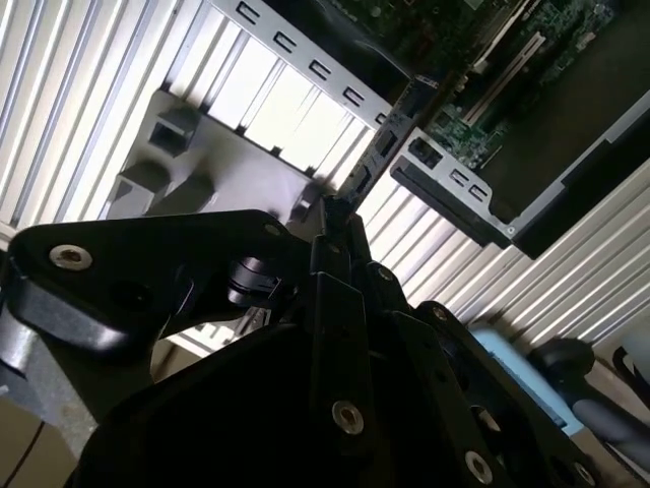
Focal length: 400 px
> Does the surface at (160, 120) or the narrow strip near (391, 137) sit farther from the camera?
The surface at (160, 120) is the more distant one.
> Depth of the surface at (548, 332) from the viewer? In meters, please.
Roughly 0.478m from the viewpoint.
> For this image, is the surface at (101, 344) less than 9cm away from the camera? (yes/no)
Yes.
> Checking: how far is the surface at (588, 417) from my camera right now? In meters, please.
Depth: 0.439m.
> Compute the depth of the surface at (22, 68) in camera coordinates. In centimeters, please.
Estimated at 37.5cm.
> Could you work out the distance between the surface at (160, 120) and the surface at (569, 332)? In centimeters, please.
About 50.5cm.
